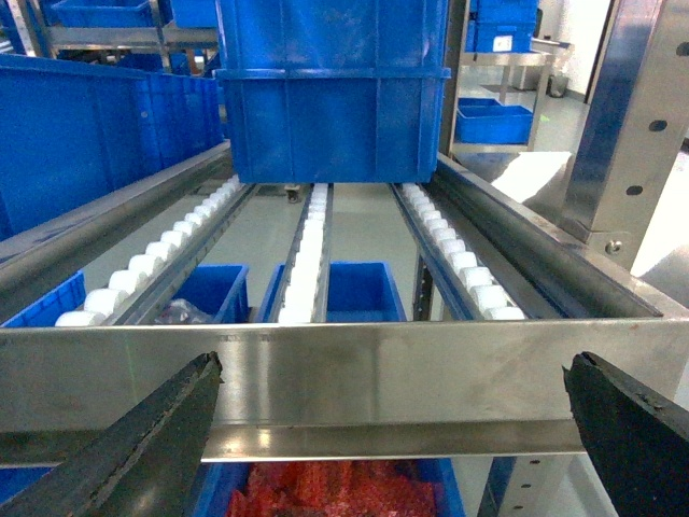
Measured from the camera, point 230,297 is 114.2 cm away.
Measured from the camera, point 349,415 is 25.0 cm away.
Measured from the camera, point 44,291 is 37.3 cm away.
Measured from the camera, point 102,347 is 23.4 cm away.
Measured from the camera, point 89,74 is 51.7 cm away.
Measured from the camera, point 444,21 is 59.9 cm away.
